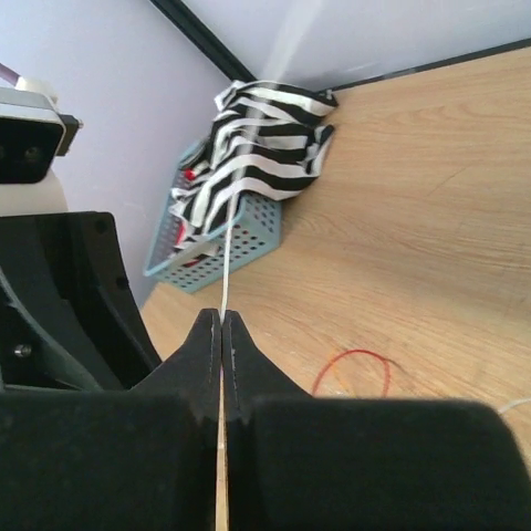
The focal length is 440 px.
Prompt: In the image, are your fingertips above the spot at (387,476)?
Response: Yes.

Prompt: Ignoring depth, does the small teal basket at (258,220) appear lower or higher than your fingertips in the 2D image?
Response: The small teal basket at (258,220) is higher in the 2D image.

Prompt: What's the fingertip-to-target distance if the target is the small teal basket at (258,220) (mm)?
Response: Something like 418 millimeters.

